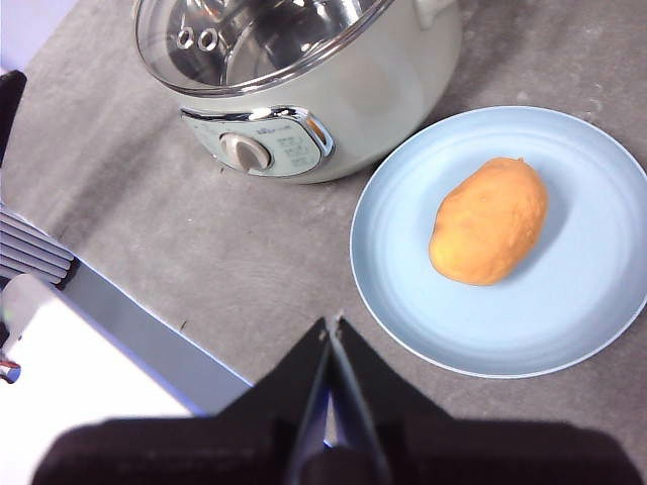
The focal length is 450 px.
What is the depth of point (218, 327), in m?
0.39
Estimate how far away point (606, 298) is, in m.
0.29
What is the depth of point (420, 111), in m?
0.35
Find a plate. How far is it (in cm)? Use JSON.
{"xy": [596, 303], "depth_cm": 28.8}
